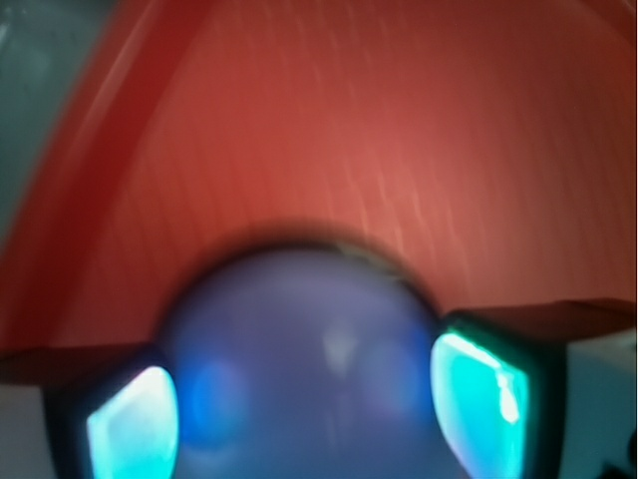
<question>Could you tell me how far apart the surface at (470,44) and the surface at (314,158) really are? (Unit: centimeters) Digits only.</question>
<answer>6.4</answer>
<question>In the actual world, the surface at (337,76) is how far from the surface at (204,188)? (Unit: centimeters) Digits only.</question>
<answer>5.2</answer>
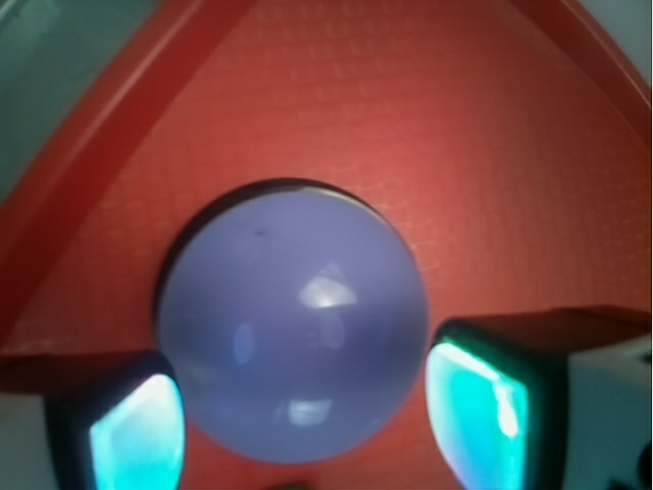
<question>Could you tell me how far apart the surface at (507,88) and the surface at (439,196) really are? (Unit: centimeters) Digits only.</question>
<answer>5.8</answer>
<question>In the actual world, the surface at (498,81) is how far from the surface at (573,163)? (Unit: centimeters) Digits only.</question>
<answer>4.9</answer>
